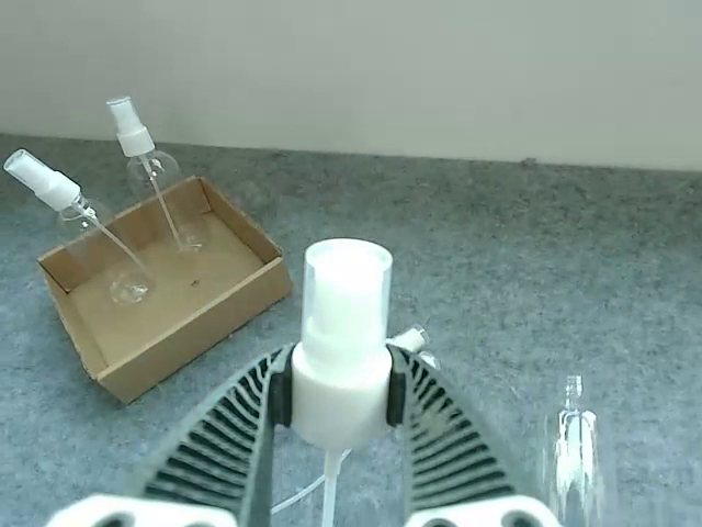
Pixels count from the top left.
The z-distance from the camera to the point at x=264, y=134 is 53.1cm.
Taking depth into account, the point at x=541, y=457 and the point at x=543, y=238 are 18.4cm apart.
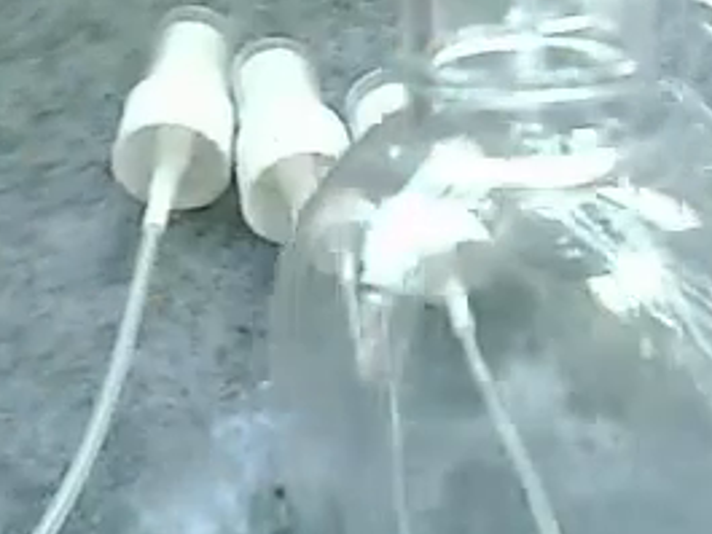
The z-distance from the camera to the point at x=124, y=178 is 23.7cm.
Taking depth into account, the point at x=350, y=22 and the point at x=127, y=371 are 9.8cm apart.
